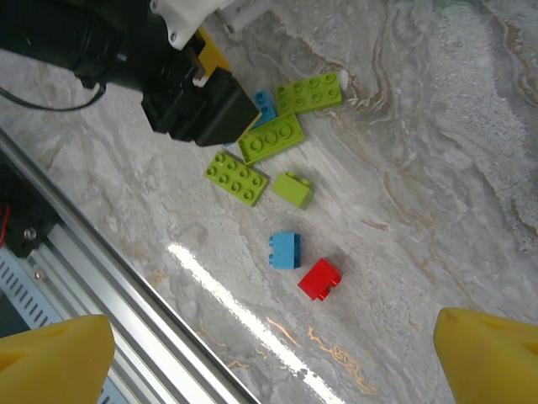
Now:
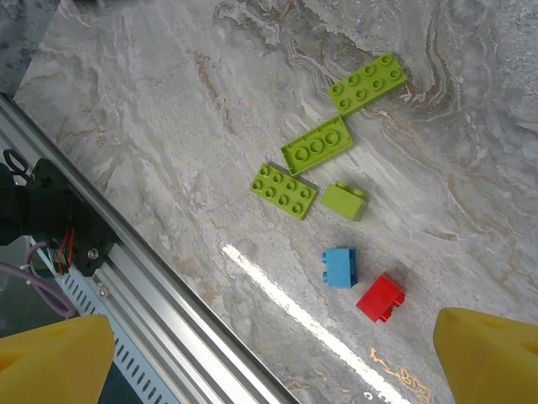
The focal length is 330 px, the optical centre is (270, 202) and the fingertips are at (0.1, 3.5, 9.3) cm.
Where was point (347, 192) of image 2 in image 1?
[296, 181]
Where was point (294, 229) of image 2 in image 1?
[244, 215]
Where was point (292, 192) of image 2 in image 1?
[245, 179]
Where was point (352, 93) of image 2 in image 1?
[308, 95]
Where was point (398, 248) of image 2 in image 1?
[338, 236]
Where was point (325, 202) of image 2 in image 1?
[275, 190]
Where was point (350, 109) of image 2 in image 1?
[303, 108]
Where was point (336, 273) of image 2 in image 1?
[281, 255]
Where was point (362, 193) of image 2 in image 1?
[309, 183]
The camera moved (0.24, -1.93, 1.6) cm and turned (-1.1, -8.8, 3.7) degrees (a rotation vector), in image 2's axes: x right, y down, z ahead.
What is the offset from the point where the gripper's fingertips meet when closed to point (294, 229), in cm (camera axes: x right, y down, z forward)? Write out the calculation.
Same point in image 1: (244, 215)
Lens distortion: small
Without the rotation = (244, 215) rotated by (1.1, 8.8, -3.7) degrees = (295, 209)
Shift in y = 209 - 229 = -20 px
Pixels from centre = 209 - 202 = 7 px
Depth = (focal length * move down - pixels from centre * move ahead) / shift = (330 * (-1.93) - 7 * 1.6) / (-20) = (-636.9 - 11.2) / (-20) = -648.1 / (-20) = 32.4 cm
Right of the camera = (x - centre x) * depth / focal length = (294 - 270) * 32.4 / 330 = 2.4 cm
Down from the camera = (y - centre y) * depth / focal length = (229 - 202) * 32.4 / 330 = 2.7 cm
From the fingertips = (right, down, depth) - fingertips = (2.4, 2.7, 32.4) - (0.1, 3.5, 9.3) = (2.3, -0.8, 23.1) cm
Would the fingertips close on that exact spot? no
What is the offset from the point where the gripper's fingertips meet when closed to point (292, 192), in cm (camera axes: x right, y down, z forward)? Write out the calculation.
Same point in image 1: (245, 179)
Lens distortion: small
Without the rotation = (245, 179) rotated by (1.1, 8.8, -3.7) degrees = (294, 173)
Shift in y = 173 - 192 = -19 px
Pixels from centre = 173 - 202 = -29 px
Depth = (focal length * move down - pixels from centre * move ahead) / shift = (330 * (-1.93) - (-29) * 1.6) / (-19) = (-636.9 - (-46.4)) / (-19) = -590.5 / (-19) = 31.1 cm
Right of the camera = (x - centre x) * depth / focal length = (292 - 270) * 31.1 / 330 = 2.1 cm
Down from the camera = (y - centre y) * depth / focal length = (192 - 202) * 31.1 / 330 = -0.9 cm
From the fingertips = (right, down, depth) - fingertips = (2.1, -0.9, 31.1) - (0.1, 3.5, 9.3) = (2.0, -4.4, 21.8) cm
Would the fingertips close on that exact spot? no
